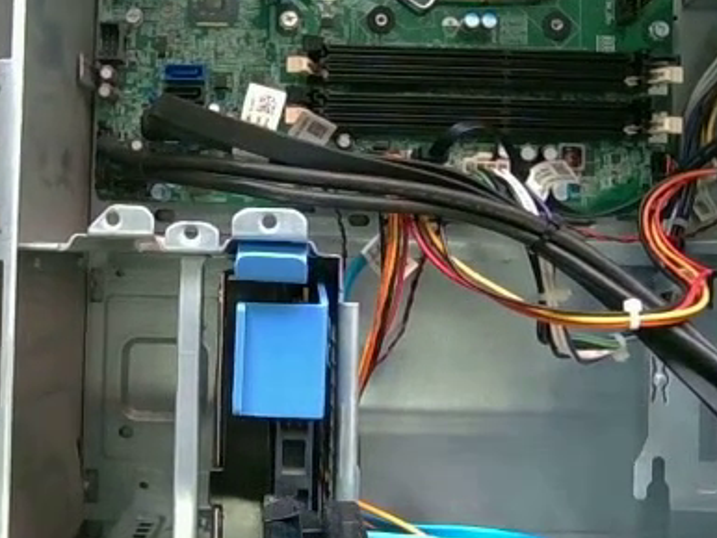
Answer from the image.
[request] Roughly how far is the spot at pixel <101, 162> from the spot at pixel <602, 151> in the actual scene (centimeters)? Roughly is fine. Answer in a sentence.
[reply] Taking depth into account, the spot at pixel <101, 162> and the spot at pixel <602, 151> are 21cm apart.
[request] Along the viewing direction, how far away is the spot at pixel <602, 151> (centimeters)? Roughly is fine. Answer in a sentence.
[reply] As far as I can tell, the spot at pixel <602, 151> is 32cm from the camera.
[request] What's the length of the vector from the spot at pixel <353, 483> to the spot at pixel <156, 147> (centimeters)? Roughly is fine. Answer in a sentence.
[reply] The Euclidean distance from the spot at pixel <353, 483> to the spot at pixel <156, 147> measures 17cm.
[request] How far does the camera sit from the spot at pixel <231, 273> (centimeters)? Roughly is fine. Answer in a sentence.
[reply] The spot at pixel <231, 273> appears at a camera distance of 17cm.
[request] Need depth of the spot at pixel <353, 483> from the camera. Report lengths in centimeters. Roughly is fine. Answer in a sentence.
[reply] Seen from the camera, the spot at pixel <353, 483> lies at a depth of 18cm.
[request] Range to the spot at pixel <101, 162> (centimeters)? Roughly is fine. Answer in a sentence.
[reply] Seen from the camera, the spot at pixel <101, 162> lies at a depth of 29cm.
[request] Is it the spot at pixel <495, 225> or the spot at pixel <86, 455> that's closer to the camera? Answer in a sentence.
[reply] Of the spot at pixel <86, 455> and the spot at pixel <495, 225>, the one nearer the lens is the spot at pixel <495, 225>.
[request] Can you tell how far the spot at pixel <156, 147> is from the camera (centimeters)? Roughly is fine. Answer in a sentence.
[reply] The spot at pixel <156, 147> appears at a camera distance of 29cm.
